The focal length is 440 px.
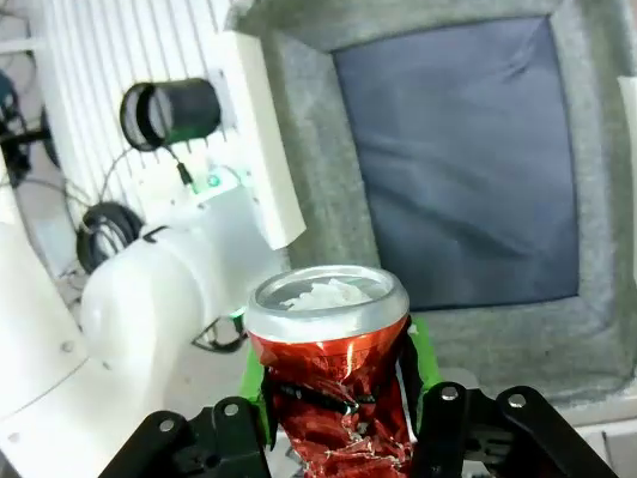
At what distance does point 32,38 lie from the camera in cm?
53.5

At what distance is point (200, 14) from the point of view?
38.5 centimetres

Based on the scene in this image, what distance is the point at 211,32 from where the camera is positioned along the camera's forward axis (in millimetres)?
386

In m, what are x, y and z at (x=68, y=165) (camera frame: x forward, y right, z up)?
(0.569, -0.369, 0.111)

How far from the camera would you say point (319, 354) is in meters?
0.121

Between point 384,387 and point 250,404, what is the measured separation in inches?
1.65

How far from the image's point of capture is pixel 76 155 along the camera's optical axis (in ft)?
1.810

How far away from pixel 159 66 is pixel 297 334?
41.1cm

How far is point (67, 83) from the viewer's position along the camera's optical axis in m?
0.520

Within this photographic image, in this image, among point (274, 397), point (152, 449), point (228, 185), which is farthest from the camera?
point (228, 185)

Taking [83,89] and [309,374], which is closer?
[309,374]

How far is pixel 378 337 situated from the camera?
0.123 m

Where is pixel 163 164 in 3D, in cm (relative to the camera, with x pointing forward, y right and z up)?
(46.7, -17.5, 8.5)

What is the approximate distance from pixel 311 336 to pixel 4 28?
0.815 metres

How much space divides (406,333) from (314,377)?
32 mm

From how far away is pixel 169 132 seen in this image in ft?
1.267

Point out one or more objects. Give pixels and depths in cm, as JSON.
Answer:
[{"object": "crushed red can", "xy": [326, 314], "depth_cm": 12.2}]
